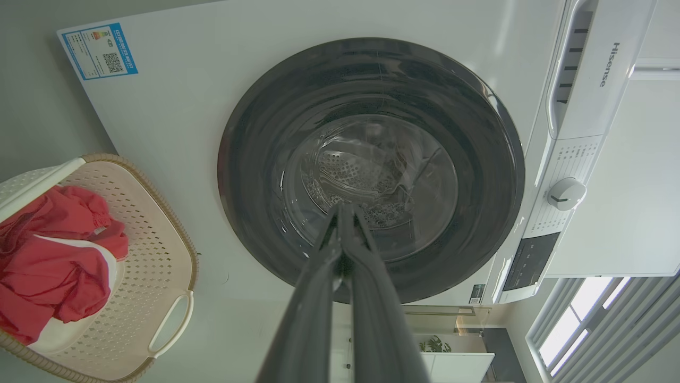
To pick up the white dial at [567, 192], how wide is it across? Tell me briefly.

Around 4.8 cm, I'd say.

